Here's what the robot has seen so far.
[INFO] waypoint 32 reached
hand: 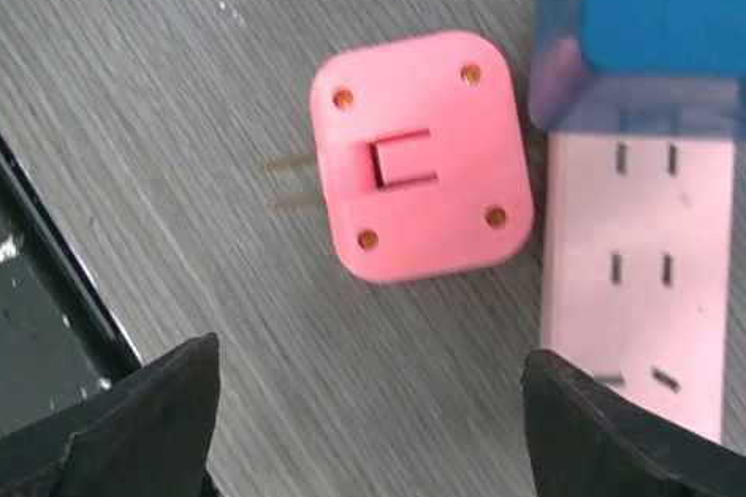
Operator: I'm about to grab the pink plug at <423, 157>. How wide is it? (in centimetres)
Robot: My estimate is 5.6 cm.
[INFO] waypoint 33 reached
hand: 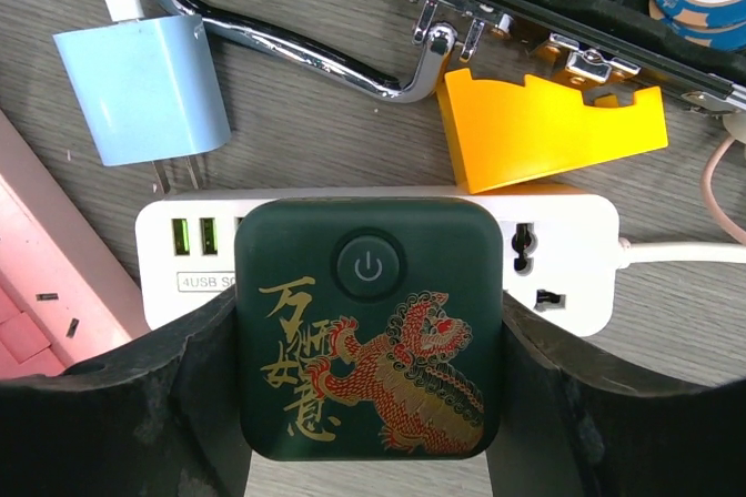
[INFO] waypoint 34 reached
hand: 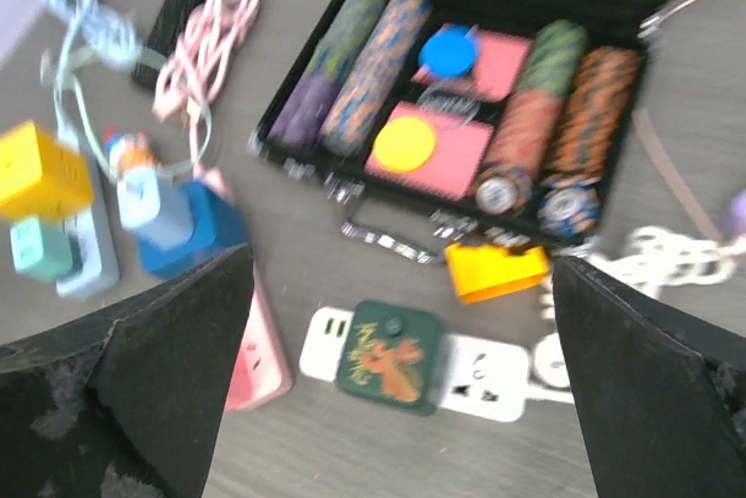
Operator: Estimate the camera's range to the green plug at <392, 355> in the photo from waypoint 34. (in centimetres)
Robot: Somewhere near 30.8 cm.
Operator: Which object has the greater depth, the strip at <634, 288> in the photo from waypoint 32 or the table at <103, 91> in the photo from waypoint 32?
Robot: The table, by depth.
